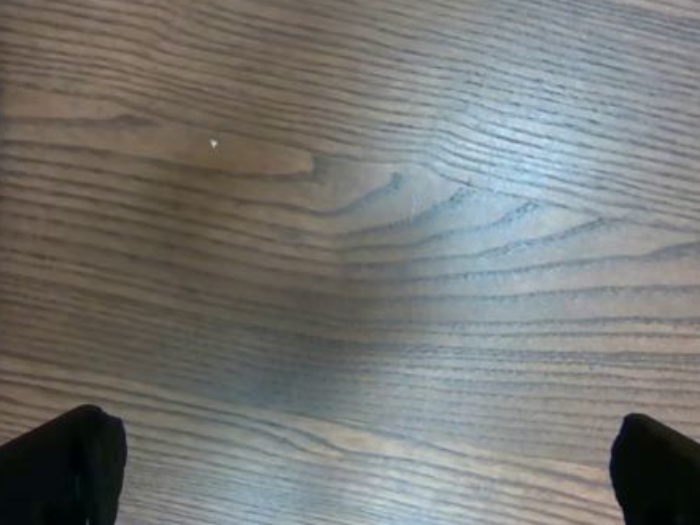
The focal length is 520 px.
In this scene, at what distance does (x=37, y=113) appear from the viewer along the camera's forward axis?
0.23m

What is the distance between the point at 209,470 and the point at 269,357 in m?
0.07

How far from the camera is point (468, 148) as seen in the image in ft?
0.75

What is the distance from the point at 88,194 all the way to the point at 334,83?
4.78 inches

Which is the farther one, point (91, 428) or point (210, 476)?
point (210, 476)

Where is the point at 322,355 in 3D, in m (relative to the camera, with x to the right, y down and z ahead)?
(-0.013, 0.044, 0.245)

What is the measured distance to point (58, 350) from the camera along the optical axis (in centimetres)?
24.7

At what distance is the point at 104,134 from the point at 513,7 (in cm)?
18.7

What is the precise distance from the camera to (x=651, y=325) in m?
0.24

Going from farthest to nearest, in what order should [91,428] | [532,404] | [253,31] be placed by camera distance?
[532,404] > [253,31] > [91,428]

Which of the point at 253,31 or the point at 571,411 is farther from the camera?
the point at 571,411

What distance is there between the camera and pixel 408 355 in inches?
9.60

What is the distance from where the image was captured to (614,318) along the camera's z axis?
23.9 centimetres

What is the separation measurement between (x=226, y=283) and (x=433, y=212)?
10.0cm

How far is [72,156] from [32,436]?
0.605ft

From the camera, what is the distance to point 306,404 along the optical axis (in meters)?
0.25

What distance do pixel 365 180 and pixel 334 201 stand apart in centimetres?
1.6

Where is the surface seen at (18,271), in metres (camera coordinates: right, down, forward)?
(-0.153, 0.004, 0.241)

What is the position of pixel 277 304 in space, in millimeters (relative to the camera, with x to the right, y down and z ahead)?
(-33, 19, 241)

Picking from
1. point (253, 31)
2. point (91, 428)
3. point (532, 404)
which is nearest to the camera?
point (91, 428)

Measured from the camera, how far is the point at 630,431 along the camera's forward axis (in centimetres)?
9.0

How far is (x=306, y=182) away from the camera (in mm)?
232

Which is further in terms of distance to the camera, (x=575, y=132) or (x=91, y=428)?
(x=575, y=132)
